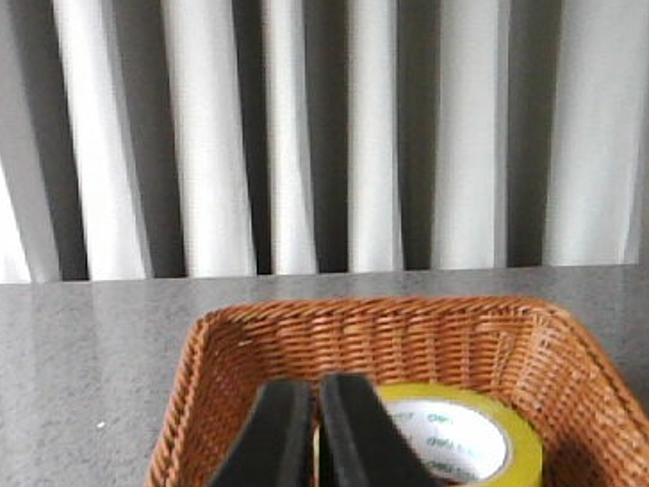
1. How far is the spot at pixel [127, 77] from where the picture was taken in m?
About 0.750 m.
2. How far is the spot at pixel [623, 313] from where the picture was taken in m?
About 0.709 m.
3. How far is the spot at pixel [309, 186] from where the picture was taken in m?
About 0.784 m.
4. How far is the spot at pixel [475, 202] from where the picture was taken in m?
About 0.784 m.
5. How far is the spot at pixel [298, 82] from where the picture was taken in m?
About 0.743 m.
